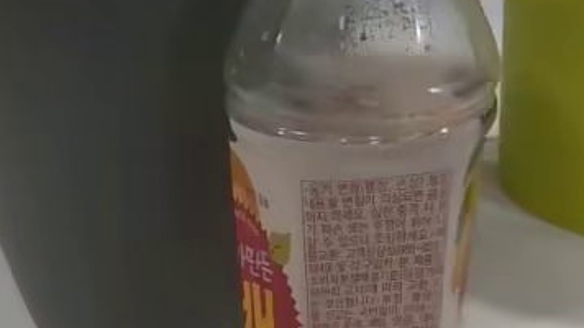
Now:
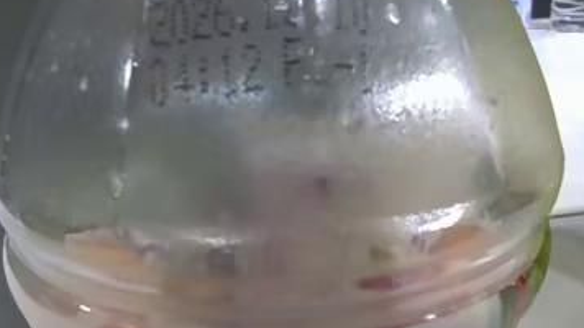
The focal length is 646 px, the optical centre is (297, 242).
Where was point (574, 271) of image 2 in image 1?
hidden
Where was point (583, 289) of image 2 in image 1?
hidden
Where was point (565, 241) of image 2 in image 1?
hidden
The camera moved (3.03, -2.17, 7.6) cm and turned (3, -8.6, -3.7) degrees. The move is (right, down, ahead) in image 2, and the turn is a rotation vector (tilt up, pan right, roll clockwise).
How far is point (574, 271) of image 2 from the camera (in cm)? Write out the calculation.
In image 1: hidden, so can't triangulate
Estimated depth ≈ 32.2 cm
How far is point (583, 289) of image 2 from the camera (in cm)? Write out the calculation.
In image 1: hidden, so can't triangulate
Estimated depth ≈ 30.7 cm
